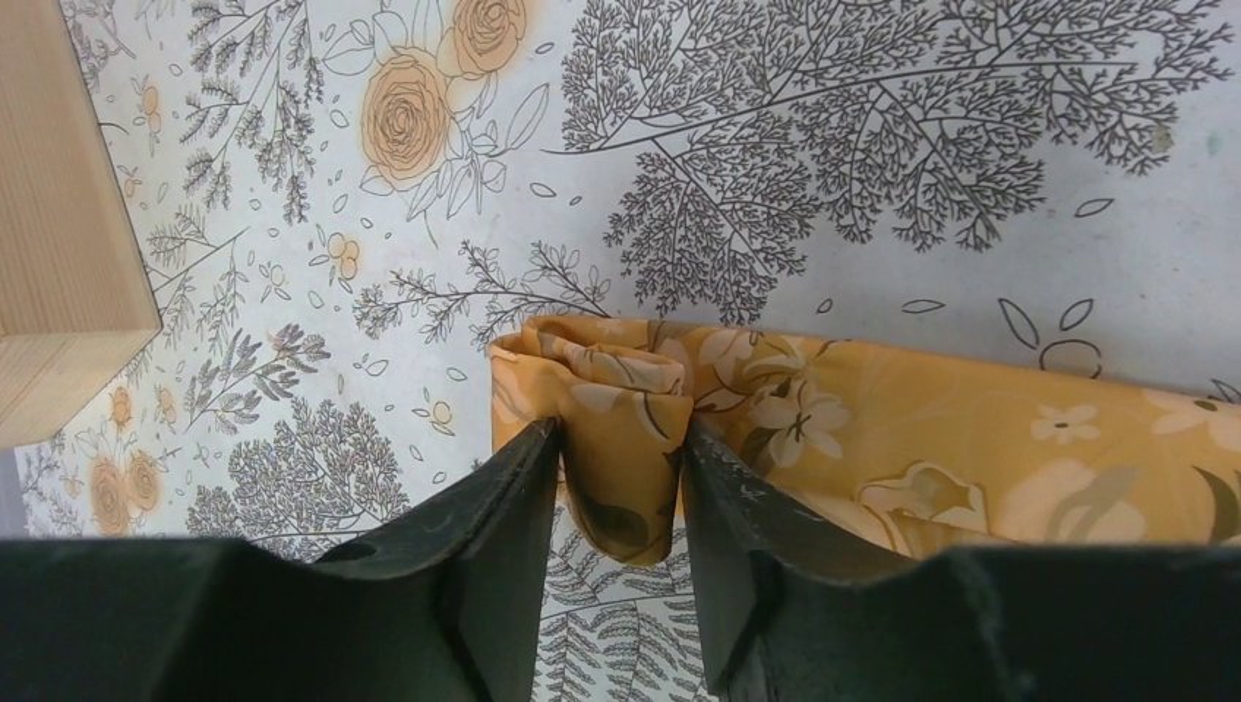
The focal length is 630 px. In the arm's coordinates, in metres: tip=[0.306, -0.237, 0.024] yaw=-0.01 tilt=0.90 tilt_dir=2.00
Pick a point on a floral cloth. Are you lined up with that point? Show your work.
Floral cloth: at (941, 449)
Where the gripper would land, going straight down: (614, 436)
Error right in the image ≈ 0.069 m
Error up in the image ≈ 0.005 m (measured in the arm's xy plane; from this camera angle, the point appears below the landing spot)
Image right, in the arm's axes = (cos(yaw), sin(yaw)) = (cos(-0.01), sin(-0.01)) = (1.000, -0.010)
Image up, in the arm's axes = (-sin(yaw), cos(yaw)) = (0.010, 1.000)
Move = error right * image right + error up * image up = 0.069 * (1.000, -0.010) + 0.005 * (0.010, 1.000) = (0.069, 0.004) m
Goal = tip + move = (0.306, -0.237) + (0.069, 0.004) = (0.375, -0.233) m
Distance to move = sqrt(0.069^2 + 0.004^2) = 0.069 m
Lined up (within 0.02 m)? 0.069 >= 0.02, so no
